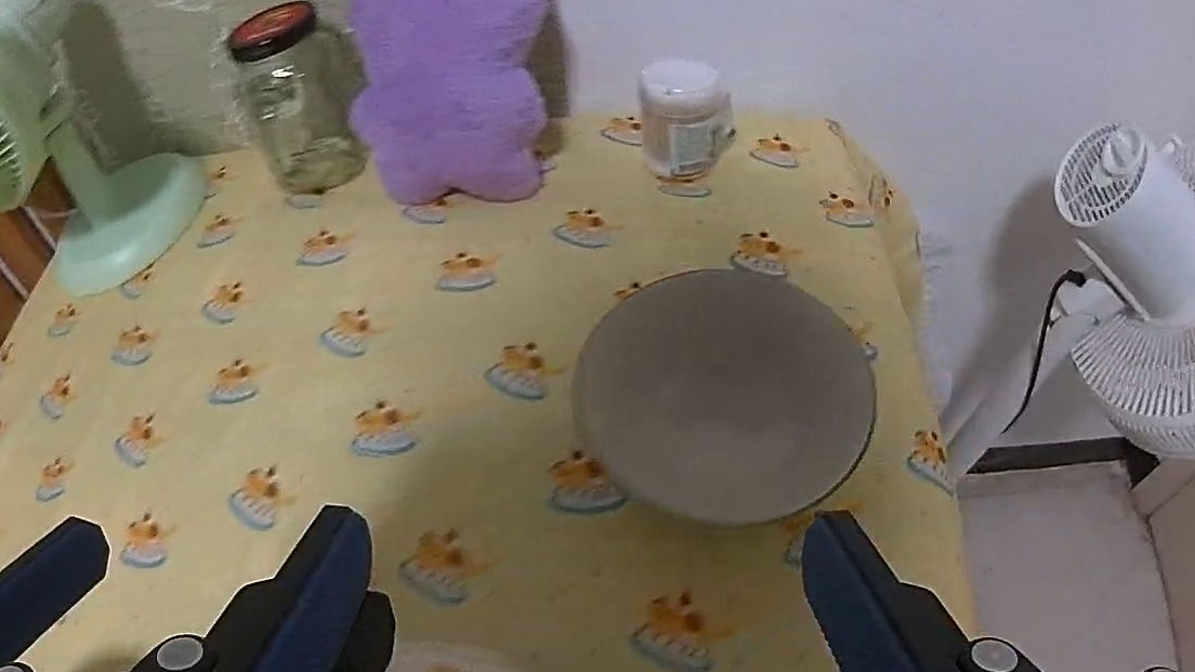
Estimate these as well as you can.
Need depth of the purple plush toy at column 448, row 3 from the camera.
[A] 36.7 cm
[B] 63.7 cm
A
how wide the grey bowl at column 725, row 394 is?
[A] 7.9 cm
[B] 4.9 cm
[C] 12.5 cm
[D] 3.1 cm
C
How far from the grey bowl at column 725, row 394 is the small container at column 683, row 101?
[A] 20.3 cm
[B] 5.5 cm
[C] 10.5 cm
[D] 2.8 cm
A
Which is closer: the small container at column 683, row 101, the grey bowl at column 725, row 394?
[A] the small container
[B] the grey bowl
B
